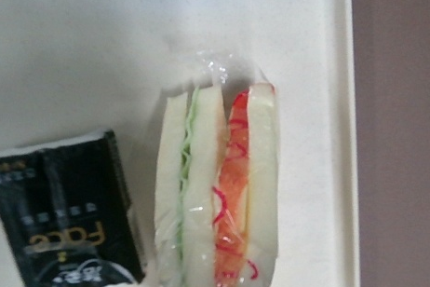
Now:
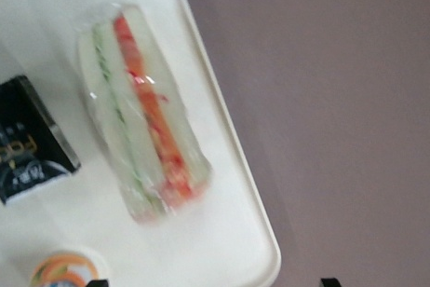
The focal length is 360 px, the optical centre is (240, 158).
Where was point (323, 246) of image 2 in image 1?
out of view
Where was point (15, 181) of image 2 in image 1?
[58, 279]
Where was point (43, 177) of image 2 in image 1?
[97, 281]
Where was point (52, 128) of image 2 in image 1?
[128, 211]
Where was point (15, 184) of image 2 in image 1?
[56, 282]
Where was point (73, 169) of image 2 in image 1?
[141, 275]
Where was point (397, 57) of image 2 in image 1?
out of view
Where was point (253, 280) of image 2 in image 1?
out of view
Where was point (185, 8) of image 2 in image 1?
[341, 96]
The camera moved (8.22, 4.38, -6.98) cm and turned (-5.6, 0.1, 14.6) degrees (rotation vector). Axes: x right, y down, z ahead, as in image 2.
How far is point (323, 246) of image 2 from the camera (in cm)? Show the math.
In image 1: out of view, so can't triangulate
Estimated depth ≈ 34.5 cm
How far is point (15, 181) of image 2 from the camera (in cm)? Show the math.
In image 1: (58, 279)
Lens distortion: small
With the camera's turn undone = (58, 279) rotated by (5.6, -0.1, -14.6) degrees = (94, 282)
Shift in y = 282 - 181 = 101 px
Pixels from centre = 282 - 158 = 124 px
Depth = (focal length × move down - pixels from centre × move ahead) / shift = (360 × 4.38 - 124 × (-6.98)) / 101 = (1576.8 - (-865.52)) / 101 = 2442.32 / 101 = 24.2 cm
